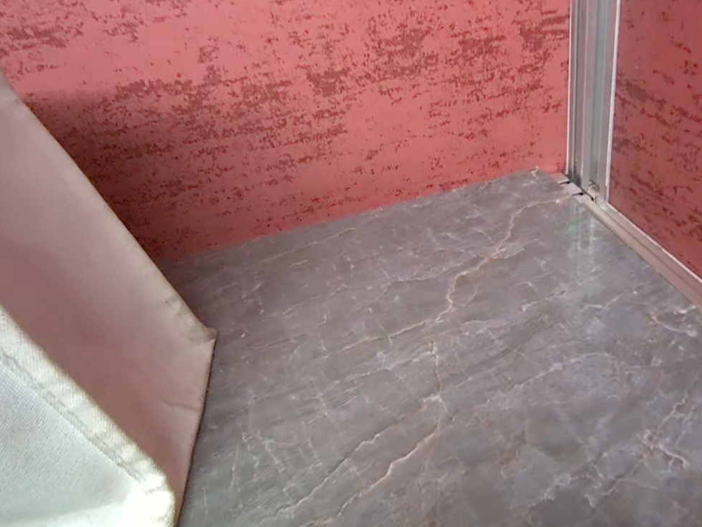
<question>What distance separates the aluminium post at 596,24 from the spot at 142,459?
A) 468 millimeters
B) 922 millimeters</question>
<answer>A)</answer>
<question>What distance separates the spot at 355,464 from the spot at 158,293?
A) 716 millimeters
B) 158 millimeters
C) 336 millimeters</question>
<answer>B)</answer>
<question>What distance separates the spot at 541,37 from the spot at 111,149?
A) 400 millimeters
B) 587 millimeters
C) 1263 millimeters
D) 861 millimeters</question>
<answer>A)</answer>
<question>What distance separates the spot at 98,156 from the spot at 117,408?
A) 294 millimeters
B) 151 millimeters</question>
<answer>A)</answer>
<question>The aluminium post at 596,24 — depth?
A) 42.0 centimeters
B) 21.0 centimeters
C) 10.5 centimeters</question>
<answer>A)</answer>
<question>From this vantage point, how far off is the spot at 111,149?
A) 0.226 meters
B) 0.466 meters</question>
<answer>B)</answer>
